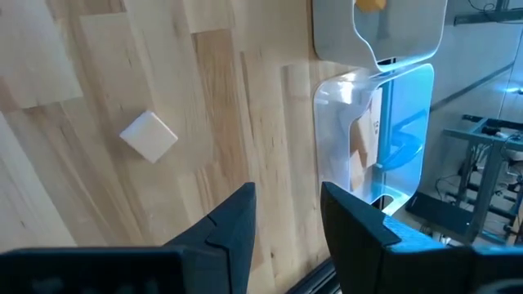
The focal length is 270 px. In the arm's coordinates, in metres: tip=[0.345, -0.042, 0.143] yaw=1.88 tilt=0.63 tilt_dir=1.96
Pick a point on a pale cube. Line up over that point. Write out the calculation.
Pale cube: at (149, 135)
Where the gripper would land: (173, 124)
Offset right in the image ≈ -0.024 m
Offset up in the image ≈ -0.005 m
Image right, in the arm's axes = (cos(yaw), sin(yaw)) = (cos(1.88), sin(1.88)) = (-0.304, 0.953)
Image up, in the arm's axes = (-sin(yaw), cos(yaw)) = (-0.953, -0.304)
Move = offset right · image right + offset up · image up = -0.024 · (-0.304, 0.953) + (-0.005) · (-0.953, -0.304) = (0.012, -0.021) m
New position = tip + move = (0.345, -0.042) + (0.012, -0.021) = (0.357, -0.063) m
Distance to move = √(0.012² + (-0.021)²) = 0.024 m
Lined up before the move (within 0.02 m)? 0.024 ≥ 0.02, so no
